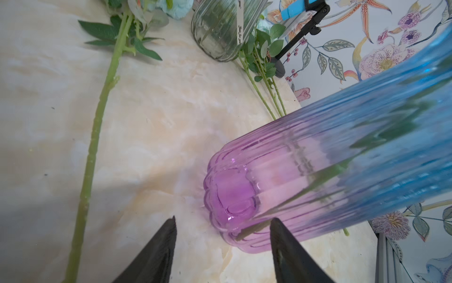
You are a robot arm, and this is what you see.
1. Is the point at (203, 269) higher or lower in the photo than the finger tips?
Lower
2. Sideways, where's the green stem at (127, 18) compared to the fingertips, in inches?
Left by 4.1in
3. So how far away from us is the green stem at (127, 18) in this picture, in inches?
6.8in
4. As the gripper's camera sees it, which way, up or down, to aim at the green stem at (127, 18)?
Up
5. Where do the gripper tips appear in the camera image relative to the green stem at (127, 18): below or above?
Below
